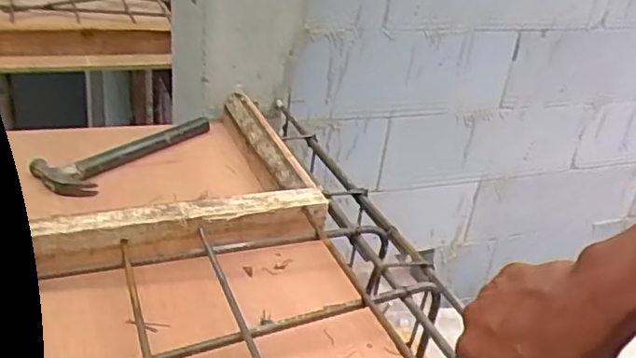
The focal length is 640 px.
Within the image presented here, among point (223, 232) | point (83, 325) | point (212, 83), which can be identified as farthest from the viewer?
point (212, 83)

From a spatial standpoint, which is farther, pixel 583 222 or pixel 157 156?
pixel 583 222

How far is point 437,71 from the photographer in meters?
1.57

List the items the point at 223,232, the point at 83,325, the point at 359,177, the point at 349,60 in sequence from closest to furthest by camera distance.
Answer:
1. the point at 83,325
2. the point at 223,232
3. the point at 349,60
4. the point at 359,177

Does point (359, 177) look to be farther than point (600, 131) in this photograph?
No

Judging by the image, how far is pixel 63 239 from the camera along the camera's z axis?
2.425 ft

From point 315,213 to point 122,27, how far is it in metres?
1.11

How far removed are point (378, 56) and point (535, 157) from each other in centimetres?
64.3

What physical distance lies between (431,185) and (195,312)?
1106 millimetres

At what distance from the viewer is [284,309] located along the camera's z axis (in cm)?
75.5

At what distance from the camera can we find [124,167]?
996 millimetres

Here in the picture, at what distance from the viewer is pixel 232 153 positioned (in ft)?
3.58

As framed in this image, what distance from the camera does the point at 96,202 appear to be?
3.032 ft

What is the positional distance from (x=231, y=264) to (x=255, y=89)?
0.50 meters

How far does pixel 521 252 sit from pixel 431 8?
0.94 metres

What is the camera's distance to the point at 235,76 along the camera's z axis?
3.964 ft

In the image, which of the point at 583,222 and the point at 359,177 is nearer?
the point at 359,177

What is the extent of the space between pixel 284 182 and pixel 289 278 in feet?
0.60

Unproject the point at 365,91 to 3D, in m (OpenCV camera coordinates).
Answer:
(0.113, -0.209, 1.532)

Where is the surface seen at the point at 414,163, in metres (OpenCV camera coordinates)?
(0.254, -0.040, 1.678)

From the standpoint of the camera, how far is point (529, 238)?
202.0cm

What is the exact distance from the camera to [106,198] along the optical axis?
3.064 ft

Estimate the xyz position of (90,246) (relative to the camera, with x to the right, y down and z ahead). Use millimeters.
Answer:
(-268, 80, 753)
